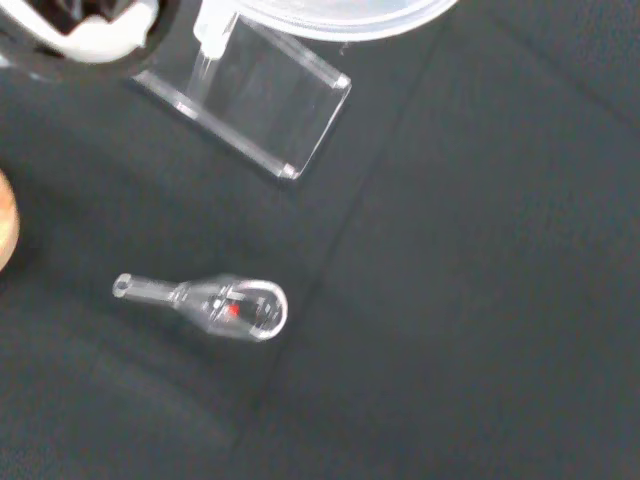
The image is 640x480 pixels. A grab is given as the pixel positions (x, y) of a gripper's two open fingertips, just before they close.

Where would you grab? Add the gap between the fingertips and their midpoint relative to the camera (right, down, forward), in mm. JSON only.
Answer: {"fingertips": [[219, 352], [233, 263]], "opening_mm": 58, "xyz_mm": [-62, 43, 395]}

